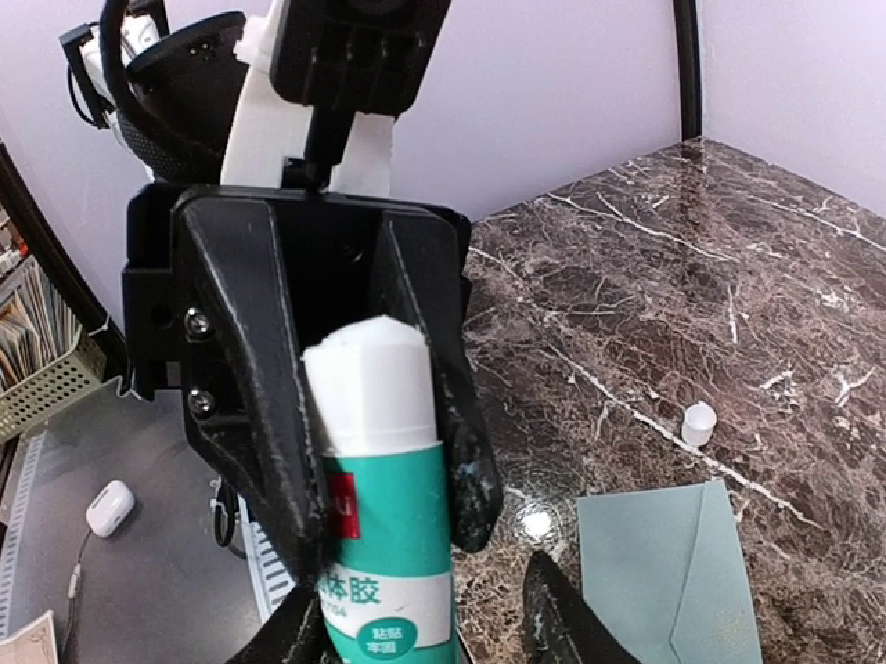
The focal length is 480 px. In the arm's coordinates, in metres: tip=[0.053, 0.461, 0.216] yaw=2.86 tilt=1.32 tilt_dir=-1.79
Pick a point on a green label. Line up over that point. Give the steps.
Green label: pixel (385, 639)
Going straight down, the gripper lands at: (432, 574)
Gap right in the picture ≈ -0.001 m
Gap up in the picture ≈ -0.020 m
Picture right, in the arm's axes = (cos(yaw), sin(yaw)) = (cos(2.86), sin(2.86)) = (-0.961, 0.278)
Picture up, in the arm's axes = (-sin(yaw), cos(yaw)) = (-0.278, -0.961)
Move = gap right · picture right + gap up · picture up = -0.001 · (-0.961, 0.278) + (-0.020) · (-0.278, -0.961) = (0.007, 0.019) m
Goal = tip + move = (0.053, 0.461) + (0.007, 0.019) = (0.060, 0.480) m
Distance to move = √(0.007² + 0.019²) = 0.02025 m
Already lined up (within 0.02 m)? 0.02025 ≥ 0.02, so no
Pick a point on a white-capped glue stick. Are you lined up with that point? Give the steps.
White-capped glue stick: pixel (385, 588)
Going straight down, the gripper lands at: (432, 574)
Gap right in the picture ≈ 0.000 m
Gap up in the picture ≈ -0.014 m
Picture right, in the arm's axes = (cos(yaw), sin(yaw)) = (cos(2.86), sin(2.86)) = (-0.961, 0.278)
Picture up, in the arm's axes = (-sin(yaw), cos(yaw)) = (-0.278, -0.961)
Move = gap right · picture right + gap up · picture up = 0.000 · (-0.961, 0.278) + (-0.014) · (-0.278, -0.961) = (0.004, 0.013) m
Goal = tip + move = (0.053, 0.461) + (0.004, 0.013) = (0.057, 0.474) m
Distance to move = √(0.004² + 0.013²) = 0.014 m
Lined up (within 0.02 m)? 0.014 < 0.02, so yes
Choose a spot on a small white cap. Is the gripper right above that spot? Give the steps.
Small white cap: pixel (699, 421)
Going straight down, the gripper lands at: (432, 574)
Gap right in the picture ≈ 0.155 m
Gap up in the picture ≈ 0.152 m
Picture right, in the arm's axes = (cos(yaw), sin(yaw)) = (cos(2.86), sin(2.86)) = (-0.961, 0.278)
Picture up, in the arm's axes = (-sin(yaw), cos(yaw)) = (-0.278, -0.961)
Move = gap right · picture right + gap up · picture up = 0.155 · (-0.961, 0.278) + 0.152 · (-0.278, -0.961) = (-0.191, -0.103) m
Goal = tip + move = (0.053, 0.461) + (-0.191, -0.103) = (-0.138, 0.358) m
Distance to move = √((-0.191)² + (-0.103)²) = 0.217 m
Lined up (within 0.02 m)? 0.217 ≥ 0.02, so no
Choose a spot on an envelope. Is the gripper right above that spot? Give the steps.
Envelope: pixel (666, 587)
Going straight down, the gripper lands at: (432, 574)
Gap right in the picture ≈ 0.101 m
Gap up in the picture ≈ 0.045 m, after correcting for the viewing angle (in raw pixels, the point is below the landing spot)
Picture right, in the arm's axes = (cos(yaw), sin(yaw)) = (cos(2.86), sin(2.86)) = (-0.961, 0.278)
Picture up, in the arm's axes = (-sin(yaw), cos(yaw)) = (-0.278, -0.961)
Move = gap right · picture right + gap up · picture up = 0.101 · (-0.961, 0.278) + 0.045 · (-0.278, -0.961) = (-0.110, -0.015) m
Goal = tip + move = (0.053, 0.461) + (-0.110, -0.015) = (-0.057, 0.446) m
Distance to move = √((-0.110)² + (-0.015)²) = 0.111 m
Lined up (within 0.02 m)? 0.111 ≥ 0.02, so no
